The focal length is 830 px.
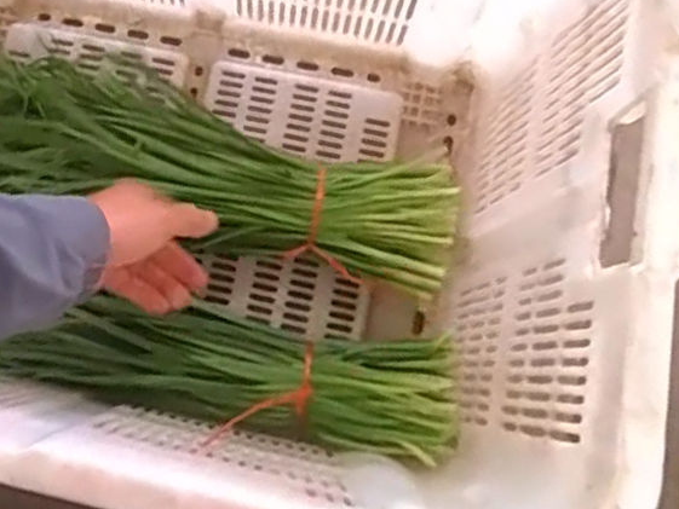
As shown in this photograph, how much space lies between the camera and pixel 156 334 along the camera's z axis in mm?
710

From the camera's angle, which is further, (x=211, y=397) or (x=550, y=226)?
(x=211, y=397)

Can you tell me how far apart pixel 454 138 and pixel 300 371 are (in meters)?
0.301

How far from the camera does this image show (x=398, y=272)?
29.81 inches

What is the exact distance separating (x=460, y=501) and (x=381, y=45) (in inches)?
17.88

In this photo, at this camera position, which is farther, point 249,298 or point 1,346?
point 249,298

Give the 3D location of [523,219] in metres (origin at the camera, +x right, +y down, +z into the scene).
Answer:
(0.144, -0.031, 0.697)

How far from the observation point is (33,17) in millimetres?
828

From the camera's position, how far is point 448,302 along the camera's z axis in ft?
2.673

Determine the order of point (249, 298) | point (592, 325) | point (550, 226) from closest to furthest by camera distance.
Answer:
1. point (592, 325)
2. point (550, 226)
3. point (249, 298)

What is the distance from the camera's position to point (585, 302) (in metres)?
0.539

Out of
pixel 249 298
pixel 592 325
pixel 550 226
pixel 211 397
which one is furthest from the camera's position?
pixel 249 298

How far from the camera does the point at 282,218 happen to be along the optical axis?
74.3 centimetres

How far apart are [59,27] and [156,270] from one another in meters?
0.346

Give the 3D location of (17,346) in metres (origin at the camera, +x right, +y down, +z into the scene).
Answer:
(-0.273, 0.079, 0.684)

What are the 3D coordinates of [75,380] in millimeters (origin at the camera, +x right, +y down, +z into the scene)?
(-223, 106, 690)

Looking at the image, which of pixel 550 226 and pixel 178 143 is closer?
pixel 550 226

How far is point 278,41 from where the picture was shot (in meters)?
0.851

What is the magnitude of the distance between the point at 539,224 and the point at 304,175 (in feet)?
0.670

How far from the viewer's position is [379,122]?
85.5 centimetres

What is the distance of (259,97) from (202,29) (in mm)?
97

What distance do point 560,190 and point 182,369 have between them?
333 millimetres

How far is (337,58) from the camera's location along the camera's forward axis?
863mm
